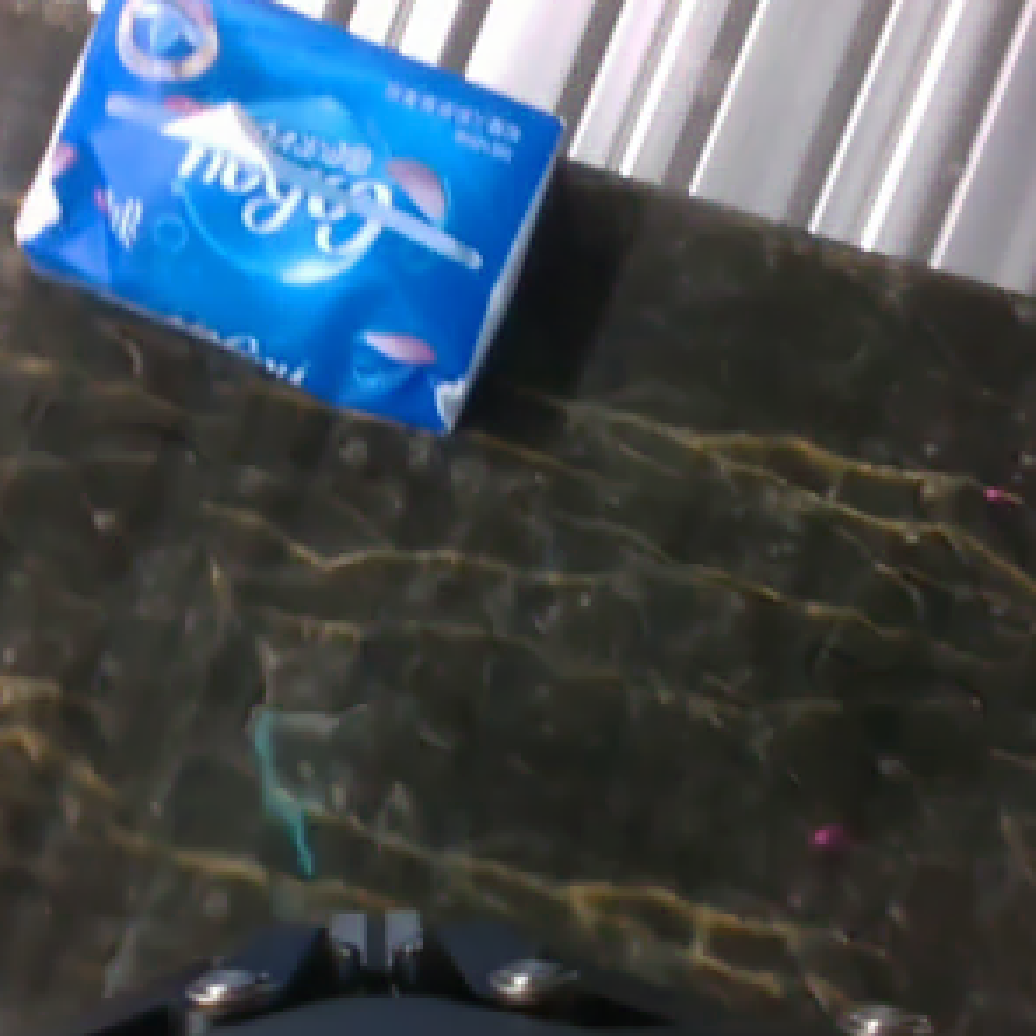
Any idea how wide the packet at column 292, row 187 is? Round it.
10 centimeters
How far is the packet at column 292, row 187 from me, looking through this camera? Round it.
44 centimeters
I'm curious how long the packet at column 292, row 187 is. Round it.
14 centimeters
